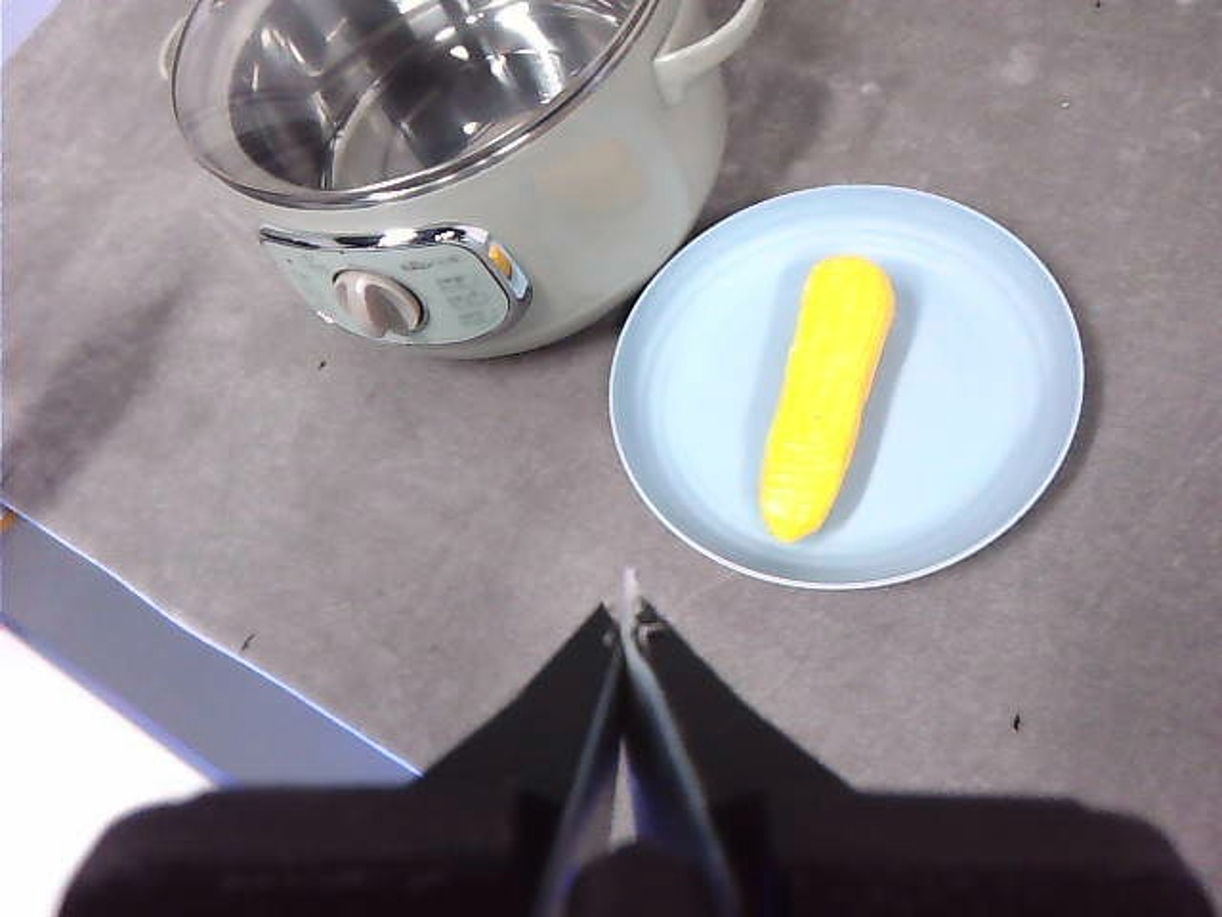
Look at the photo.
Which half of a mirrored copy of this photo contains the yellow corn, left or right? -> left
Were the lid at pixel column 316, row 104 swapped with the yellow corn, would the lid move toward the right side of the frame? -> yes
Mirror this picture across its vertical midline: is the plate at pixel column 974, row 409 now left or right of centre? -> left
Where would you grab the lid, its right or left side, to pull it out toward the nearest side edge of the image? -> left
